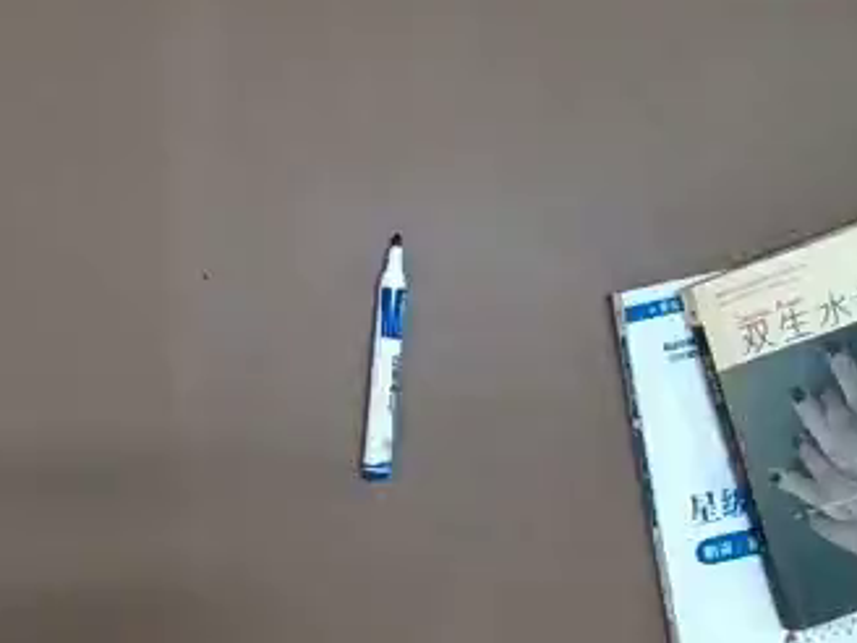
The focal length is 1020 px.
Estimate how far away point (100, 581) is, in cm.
58.4
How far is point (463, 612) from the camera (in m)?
0.592
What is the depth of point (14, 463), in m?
0.575
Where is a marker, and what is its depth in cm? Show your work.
Pixel: (395, 288)
Edges: (375, 480), (397, 235)
Size in pixels = √((397 - 375)² + (480 - 235)²) = 246 px
True size ≈ 13.8 cm
Distance = focal length · true size / size in pixels = 1020 · 13.8 / 246 = 57.2 cm
